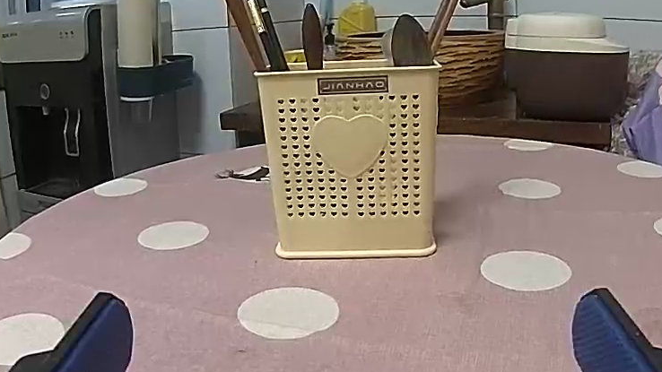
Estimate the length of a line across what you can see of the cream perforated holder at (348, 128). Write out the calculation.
Real span ≈ 13.0 cm
Edges: (268, 159), (434, 159)
Apparent span = 434 - 268 = 166 px
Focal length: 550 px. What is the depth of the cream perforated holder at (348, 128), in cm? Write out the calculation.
Distance from the camera = focal length * real span / apparent span = 550 * 13.0 / 166 = 43.1 cm
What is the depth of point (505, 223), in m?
0.501
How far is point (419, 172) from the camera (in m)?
0.430
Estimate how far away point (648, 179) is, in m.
0.590
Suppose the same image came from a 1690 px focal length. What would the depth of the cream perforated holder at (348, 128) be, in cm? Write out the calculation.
Distance from the camera = focal length * real span / apparent span = 1690 * 13.0 / 166 = 132.3 cm
